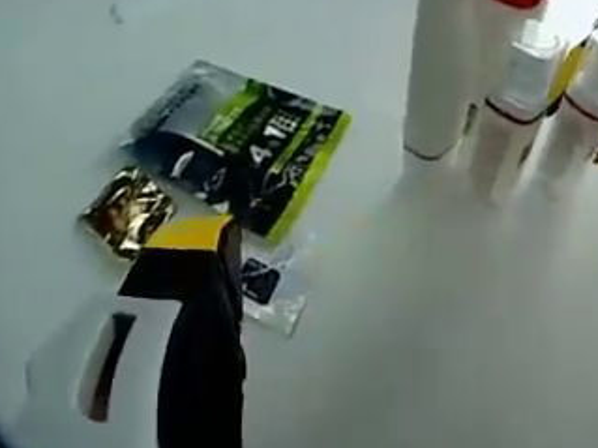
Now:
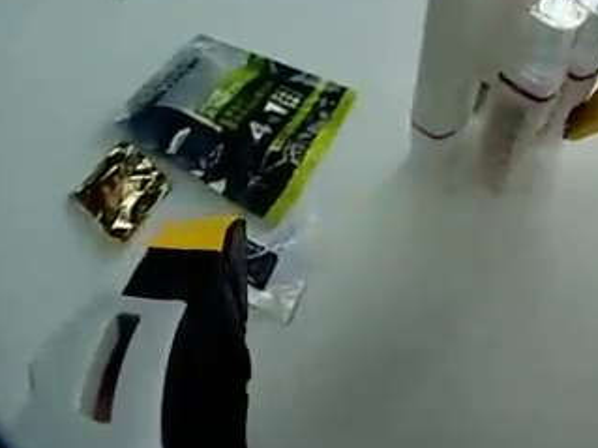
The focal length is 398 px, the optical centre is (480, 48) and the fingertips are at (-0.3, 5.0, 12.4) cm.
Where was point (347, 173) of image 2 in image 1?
[344, 193]
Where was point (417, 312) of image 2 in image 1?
[412, 324]
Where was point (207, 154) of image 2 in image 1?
[210, 177]
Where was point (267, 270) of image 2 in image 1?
[269, 287]
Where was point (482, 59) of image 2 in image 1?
[468, 83]
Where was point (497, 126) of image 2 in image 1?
[485, 147]
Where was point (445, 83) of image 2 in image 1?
[433, 107]
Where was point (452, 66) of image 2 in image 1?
[439, 91]
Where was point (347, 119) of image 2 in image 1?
[343, 141]
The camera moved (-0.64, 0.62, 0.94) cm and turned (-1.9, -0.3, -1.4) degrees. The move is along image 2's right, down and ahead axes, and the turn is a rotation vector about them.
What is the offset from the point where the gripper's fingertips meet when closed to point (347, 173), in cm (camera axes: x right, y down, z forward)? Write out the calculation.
Match in image 1: (344, 193)
Lens distortion: too large to triangulate
Depth: about 22.2 cm
Right of the camera: about -8.0 cm
Down from the camera: about 7.5 cm
From the fingertips = (right, down, depth) - fingertips = (-8.0, 7.5, 22.2) - (-0.3, 5.0, 12.4) = (-7.7, 2.5, 9.8) cm
Between the fingers? no
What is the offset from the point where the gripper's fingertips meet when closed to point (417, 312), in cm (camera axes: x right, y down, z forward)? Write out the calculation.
Match in image 1: (412, 324)
Lens distortion: too large to triangulate
Depth: about 16.3 cm
Right of the camera: about -3.1 cm
Down from the camera: about 13.0 cm
From the fingertips = (right, down, depth) - fingertips = (-3.1, 13.0, 16.3) - (-0.3, 5.0, 12.4) = (-2.8, 8.0, 3.9) cm
Between the fingers? no
